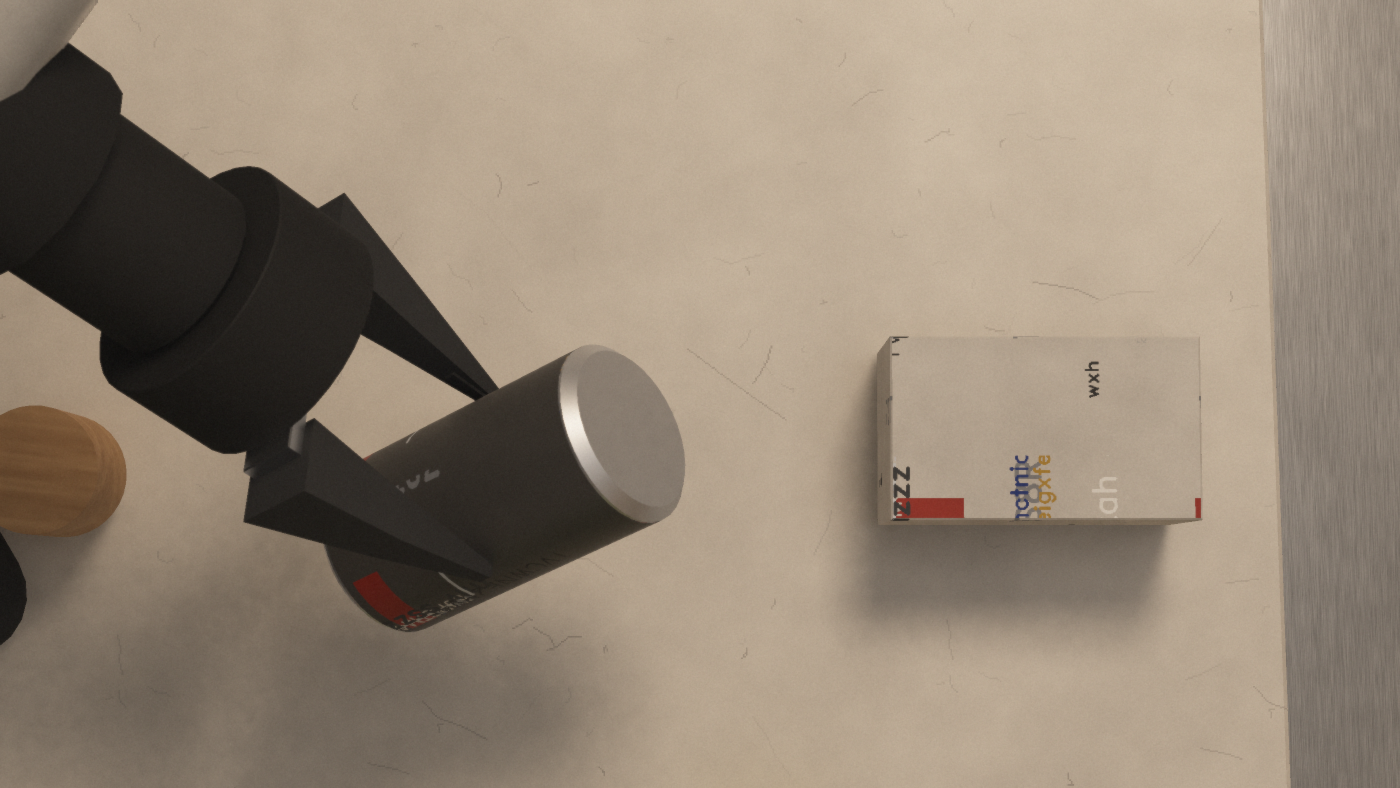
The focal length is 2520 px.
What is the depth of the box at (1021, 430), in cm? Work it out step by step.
Physical size ≈ 12.4 cm
Edge pixels: (877, 430), (1200, 430)
Size in pixels = 1200 - 877 = 323 px
Depth = focal length × physical size / size in pixels = 2520 × 12.4 / 323 = 96.7 cm
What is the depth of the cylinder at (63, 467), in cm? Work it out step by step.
Physical size ≈ 4.9 cm
Edge pixels: (63, 411), (63, 536)
Size in pixels = 536 - 411 = 125 px
Depth = focal length × physical size / size in pixels = 2520 × 4.9 / 125 = 98.8 cm
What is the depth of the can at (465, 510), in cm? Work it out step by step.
Physical size ≈ 13.3 cm
Edge pixels: (335, 576), (669, 409)
Size in pixels = √((669 - 335)² + (576 - 409)²) = 373 px
Depth = focal length × physical size / size in pixels = 2520 × 13.3 / 373 = 89.9 cm
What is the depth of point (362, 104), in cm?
105.0
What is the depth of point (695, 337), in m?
1.04
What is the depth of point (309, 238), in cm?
79.3
